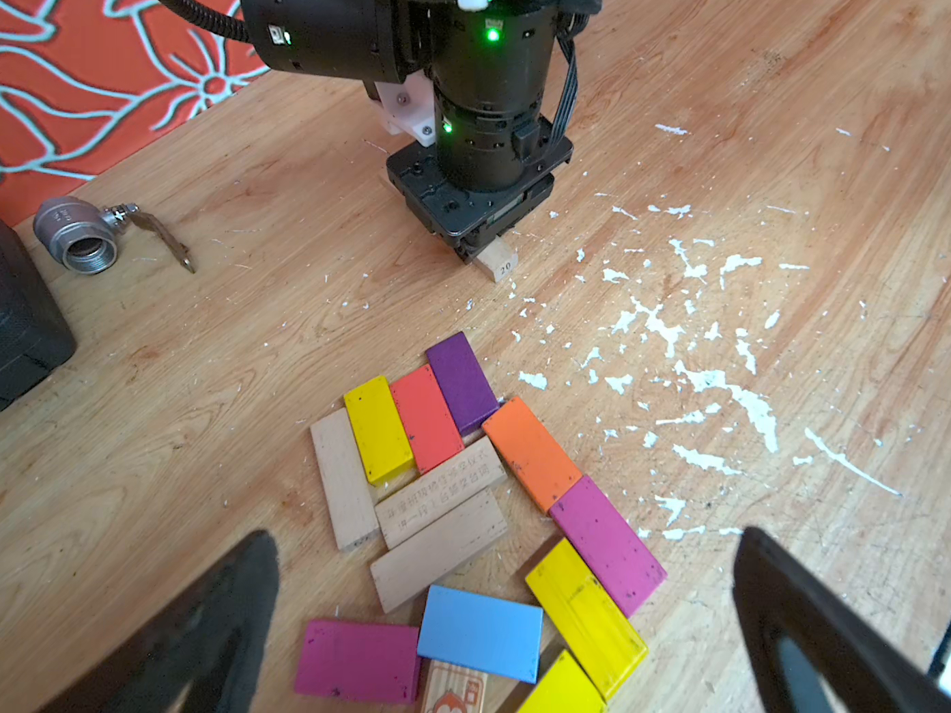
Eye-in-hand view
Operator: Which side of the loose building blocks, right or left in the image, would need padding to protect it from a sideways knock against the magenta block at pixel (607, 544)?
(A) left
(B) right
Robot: (B)
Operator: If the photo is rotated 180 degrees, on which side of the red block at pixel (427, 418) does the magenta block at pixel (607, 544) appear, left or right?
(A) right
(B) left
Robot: (B)
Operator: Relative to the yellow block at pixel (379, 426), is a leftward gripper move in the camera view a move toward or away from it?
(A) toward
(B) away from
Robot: (A)
